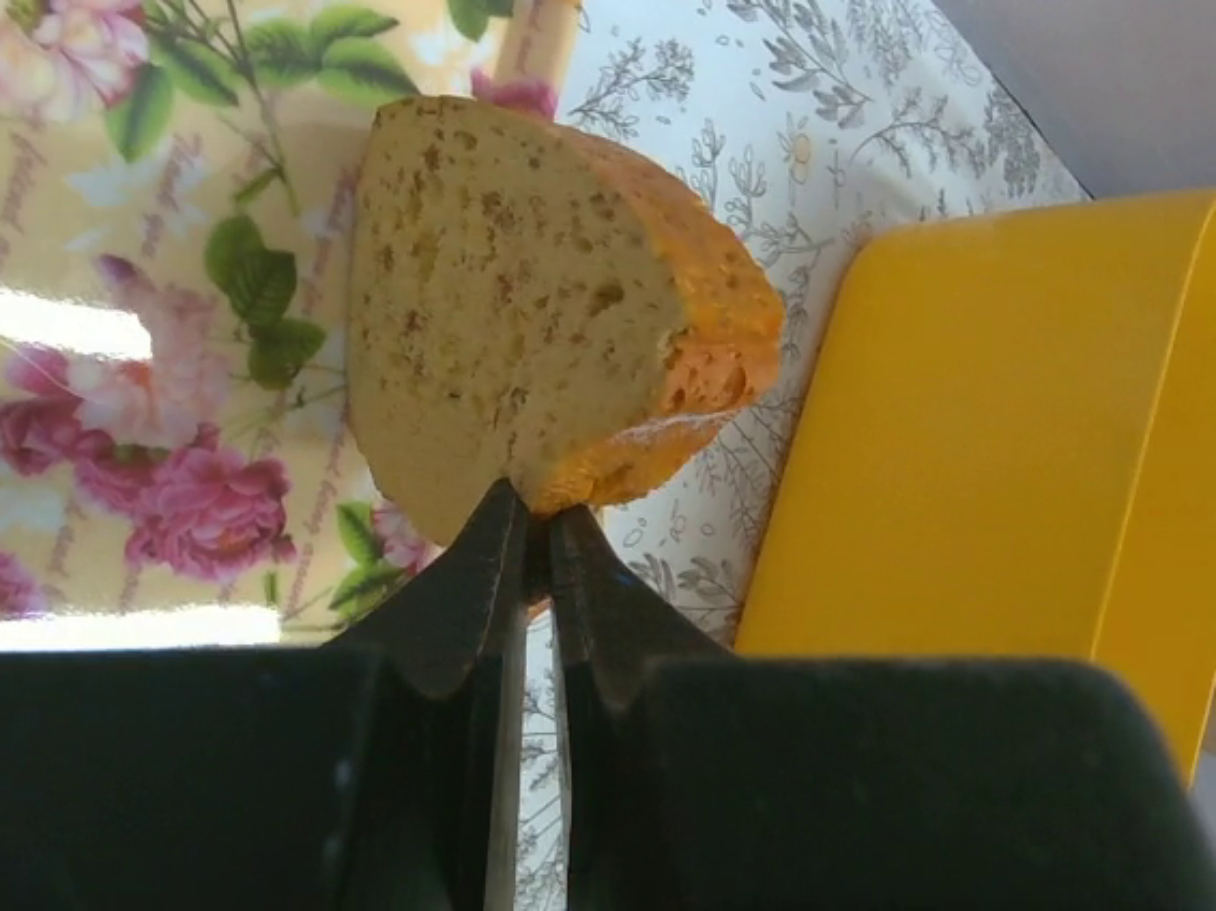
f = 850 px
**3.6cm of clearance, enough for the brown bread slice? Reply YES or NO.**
NO

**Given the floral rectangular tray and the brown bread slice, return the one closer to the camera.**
brown bread slice

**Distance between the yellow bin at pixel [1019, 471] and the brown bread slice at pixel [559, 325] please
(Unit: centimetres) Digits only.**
18.6

